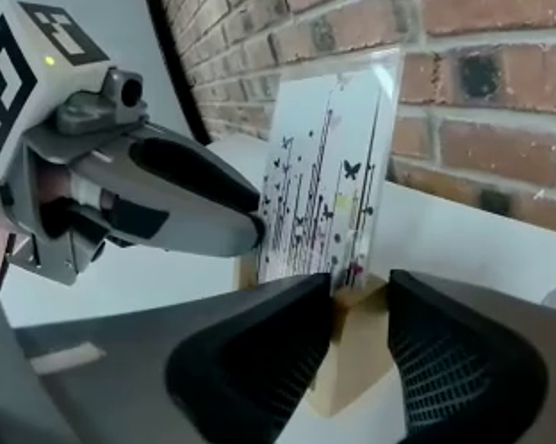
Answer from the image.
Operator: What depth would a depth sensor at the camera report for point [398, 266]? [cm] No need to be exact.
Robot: 19
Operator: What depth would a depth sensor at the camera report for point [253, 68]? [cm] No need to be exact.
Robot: 44
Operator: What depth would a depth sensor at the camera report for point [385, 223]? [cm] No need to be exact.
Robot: 23
